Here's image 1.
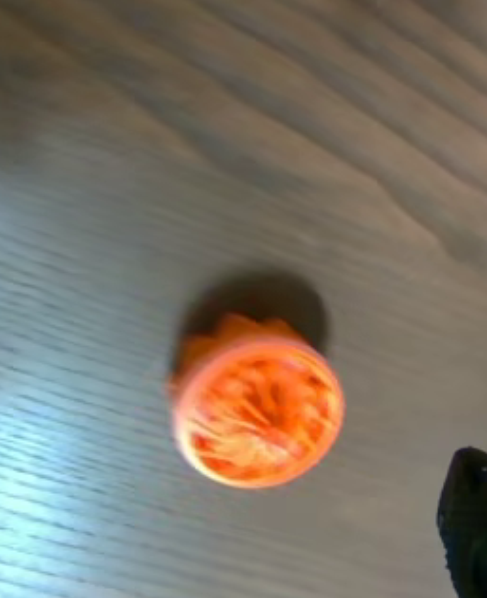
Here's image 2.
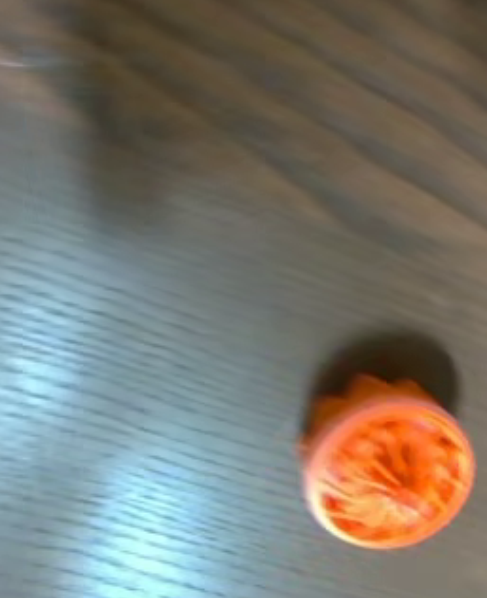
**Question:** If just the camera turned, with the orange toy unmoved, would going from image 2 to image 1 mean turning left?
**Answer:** No

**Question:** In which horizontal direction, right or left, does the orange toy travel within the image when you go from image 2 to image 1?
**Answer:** Left

